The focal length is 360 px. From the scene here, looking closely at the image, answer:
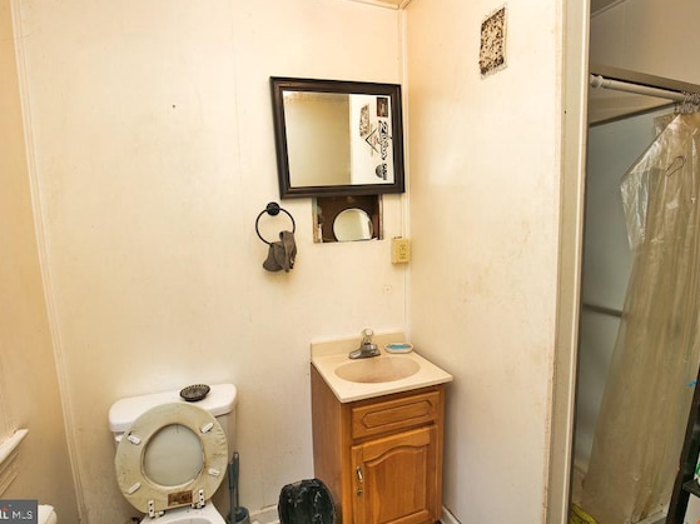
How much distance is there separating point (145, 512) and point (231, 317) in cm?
72

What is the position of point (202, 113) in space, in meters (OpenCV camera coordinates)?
(-0.59, -0.60, 1.44)

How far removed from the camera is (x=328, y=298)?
5.55ft

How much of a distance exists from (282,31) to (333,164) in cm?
58

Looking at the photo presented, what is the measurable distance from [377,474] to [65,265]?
56.0 inches

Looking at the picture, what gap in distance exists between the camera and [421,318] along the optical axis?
1.73 m

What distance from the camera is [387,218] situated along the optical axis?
1.75 m

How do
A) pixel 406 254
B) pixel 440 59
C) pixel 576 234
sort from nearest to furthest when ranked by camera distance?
pixel 576 234, pixel 440 59, pixel 406 254

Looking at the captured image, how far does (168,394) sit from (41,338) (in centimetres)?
48

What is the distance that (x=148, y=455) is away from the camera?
1289 mm

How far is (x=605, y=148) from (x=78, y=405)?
96.3 inches

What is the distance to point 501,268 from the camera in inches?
47.8

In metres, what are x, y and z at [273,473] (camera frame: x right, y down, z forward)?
(-0.35, 0.98, 1.68)

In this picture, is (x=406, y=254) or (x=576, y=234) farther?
(x=406, y=254)

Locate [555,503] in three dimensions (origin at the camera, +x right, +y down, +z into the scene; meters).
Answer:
(0.63, 0.74, 1.10)

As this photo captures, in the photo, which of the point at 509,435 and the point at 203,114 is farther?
the point at 203,114

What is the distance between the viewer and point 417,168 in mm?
1664

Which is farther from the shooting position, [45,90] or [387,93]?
[387,93]

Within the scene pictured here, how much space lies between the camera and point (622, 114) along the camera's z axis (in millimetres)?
1481

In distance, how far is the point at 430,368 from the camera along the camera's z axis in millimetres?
1527

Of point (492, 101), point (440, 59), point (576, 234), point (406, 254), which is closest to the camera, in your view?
point (576, 234)

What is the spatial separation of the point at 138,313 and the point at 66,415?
0.45 m

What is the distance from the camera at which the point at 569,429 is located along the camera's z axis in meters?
1.08
